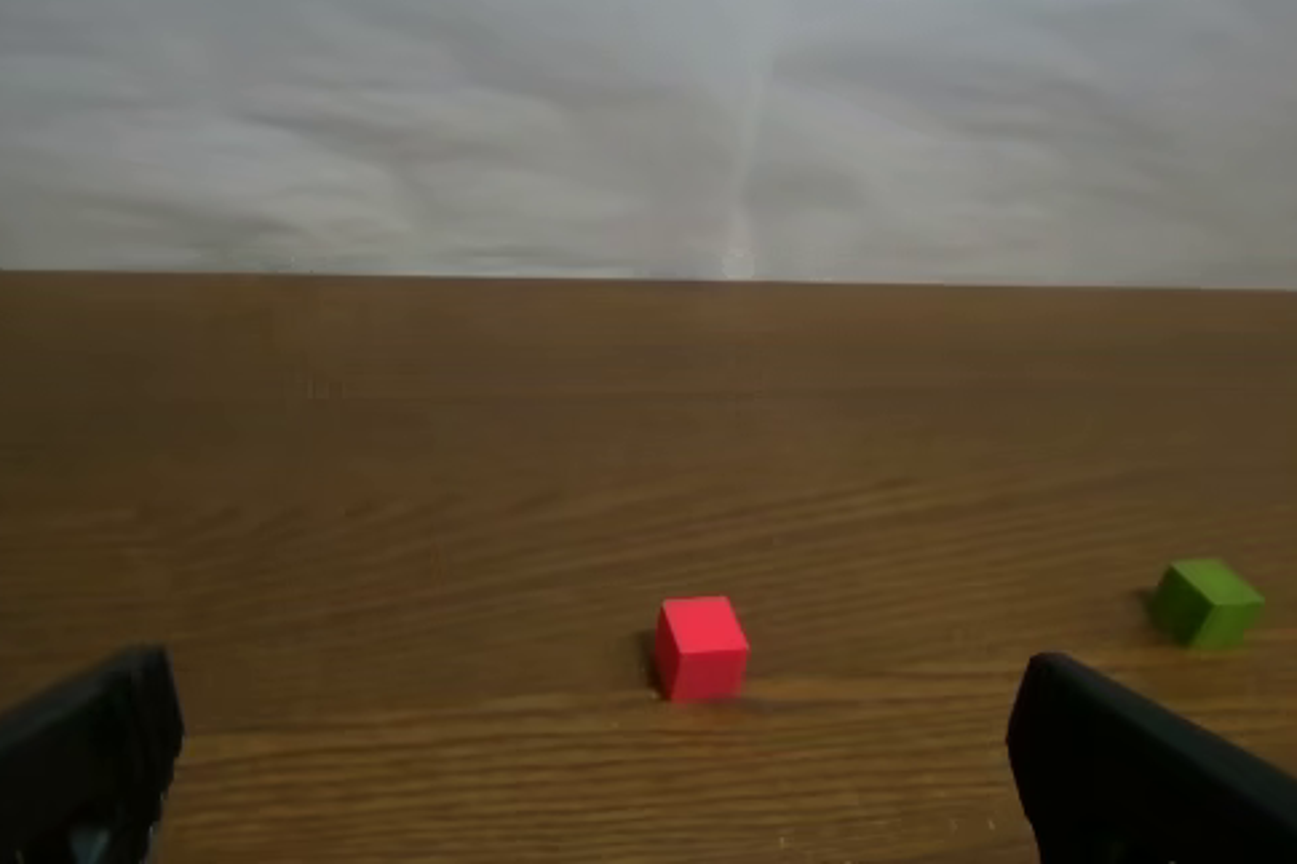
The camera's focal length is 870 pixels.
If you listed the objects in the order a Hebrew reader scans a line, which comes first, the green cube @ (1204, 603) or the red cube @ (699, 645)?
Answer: the green cube
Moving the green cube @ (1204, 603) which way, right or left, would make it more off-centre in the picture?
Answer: right
